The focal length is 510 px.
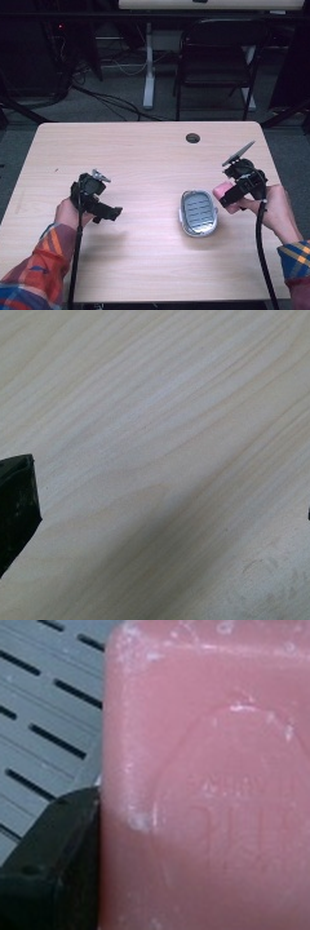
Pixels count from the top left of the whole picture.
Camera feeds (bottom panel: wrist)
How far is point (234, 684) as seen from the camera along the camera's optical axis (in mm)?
80

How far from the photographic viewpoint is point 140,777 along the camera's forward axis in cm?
8.2

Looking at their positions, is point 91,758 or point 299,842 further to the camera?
point 91,758

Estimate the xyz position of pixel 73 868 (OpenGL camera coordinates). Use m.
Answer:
(-0.012, -0.013, -0.074)

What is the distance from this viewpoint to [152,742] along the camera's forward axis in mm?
82

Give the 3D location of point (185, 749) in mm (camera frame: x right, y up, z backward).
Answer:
(5, 4, -81)

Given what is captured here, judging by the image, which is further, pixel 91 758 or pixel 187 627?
pixel 91 758

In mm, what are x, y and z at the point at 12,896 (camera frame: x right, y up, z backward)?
(-18, -16, -68)

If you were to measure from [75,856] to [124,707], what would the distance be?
0.082 ft

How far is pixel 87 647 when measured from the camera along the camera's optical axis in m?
0.167

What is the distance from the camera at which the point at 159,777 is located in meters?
0.081

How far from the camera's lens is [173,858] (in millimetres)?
81

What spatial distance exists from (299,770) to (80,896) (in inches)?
1.54

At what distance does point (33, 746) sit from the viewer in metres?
0.168

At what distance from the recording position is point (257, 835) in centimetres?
7.9

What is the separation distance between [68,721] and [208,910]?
100 millimetres

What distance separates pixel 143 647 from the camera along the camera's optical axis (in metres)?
0.082

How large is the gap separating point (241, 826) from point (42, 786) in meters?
0.098

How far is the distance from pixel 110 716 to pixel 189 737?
1.4cm

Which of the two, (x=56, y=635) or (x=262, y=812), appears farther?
(x=56, y=635)

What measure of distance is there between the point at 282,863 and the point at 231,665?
3.2cm
